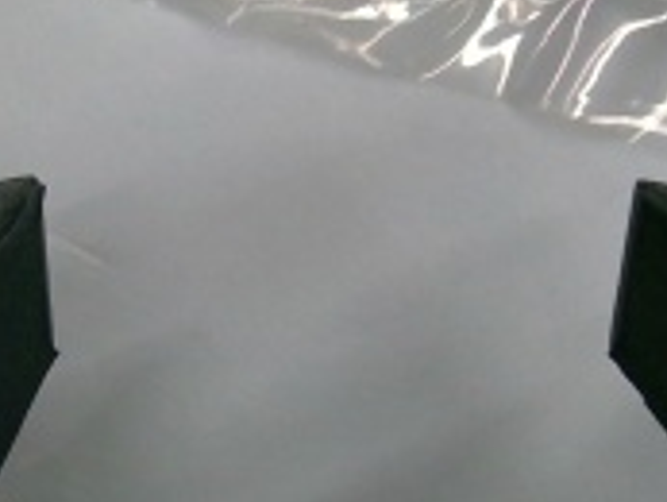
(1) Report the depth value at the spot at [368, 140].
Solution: About 14.0 centimetres.
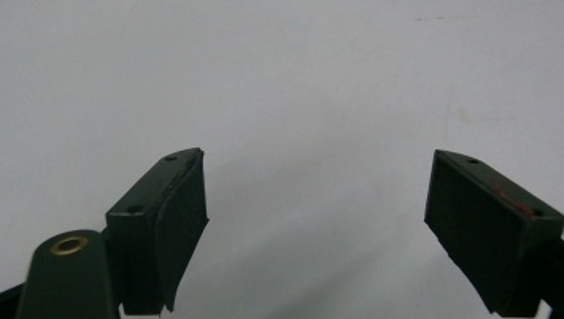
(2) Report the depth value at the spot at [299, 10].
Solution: About 19.8 centimetres.
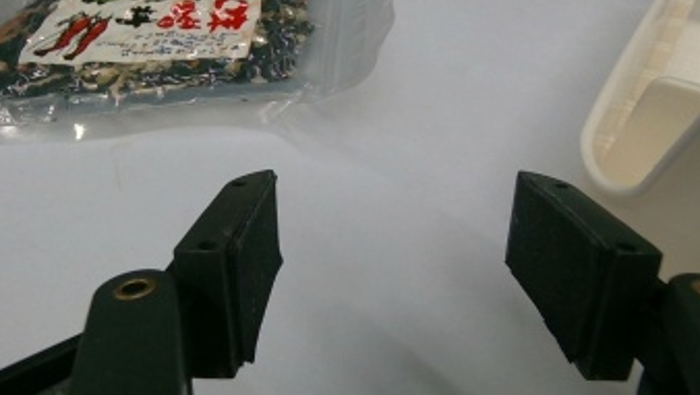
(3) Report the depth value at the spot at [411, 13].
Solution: About 26.4 centimetres.
